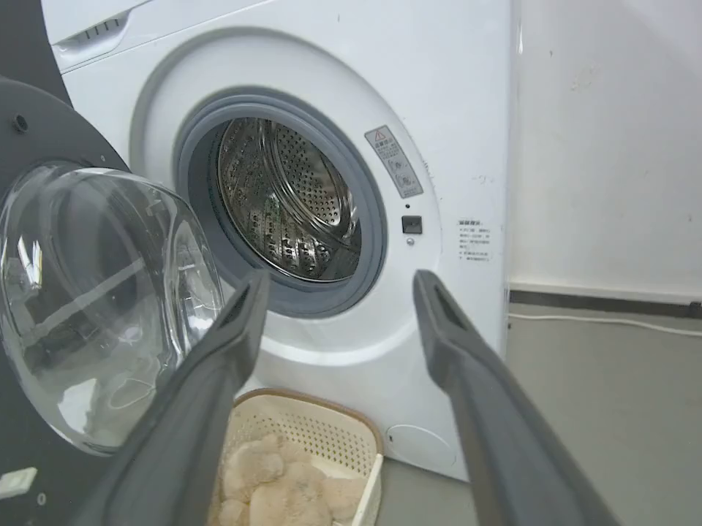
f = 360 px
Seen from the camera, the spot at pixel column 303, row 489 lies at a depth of 0.542 m.
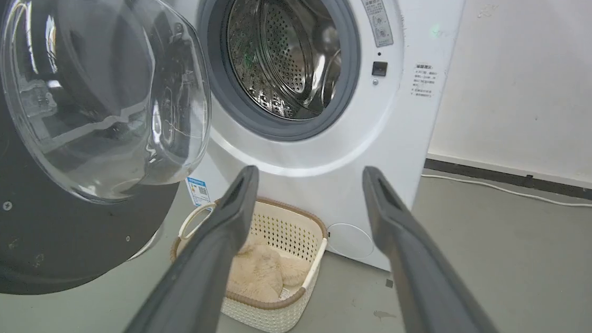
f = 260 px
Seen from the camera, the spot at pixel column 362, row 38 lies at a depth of 0.395 m.
